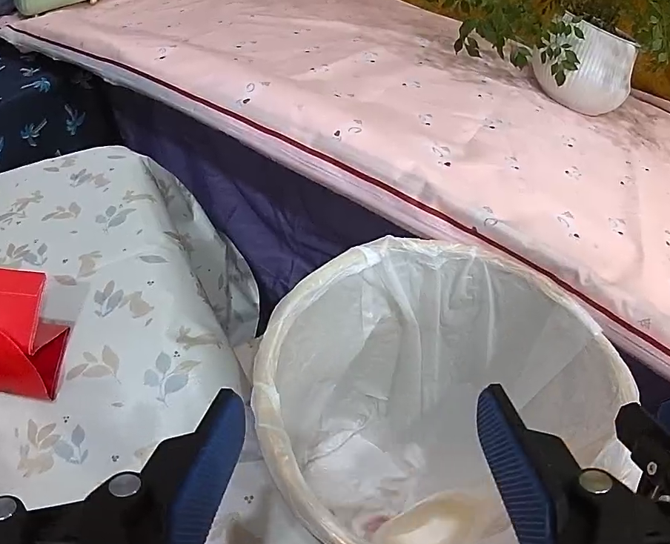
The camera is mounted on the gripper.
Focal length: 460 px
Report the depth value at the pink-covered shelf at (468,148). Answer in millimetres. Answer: 414 millimetres or so.
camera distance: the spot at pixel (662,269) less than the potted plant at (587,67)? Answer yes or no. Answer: Yes.
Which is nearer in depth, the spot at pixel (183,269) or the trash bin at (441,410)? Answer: The spot at pixel (183,269) is closer.
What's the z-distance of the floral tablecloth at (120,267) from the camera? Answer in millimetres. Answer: Depth: 292 millimetres.
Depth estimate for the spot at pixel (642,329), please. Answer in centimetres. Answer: It's about 28.6 centimetres away.
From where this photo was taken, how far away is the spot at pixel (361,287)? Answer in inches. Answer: 13.0 inches or so.
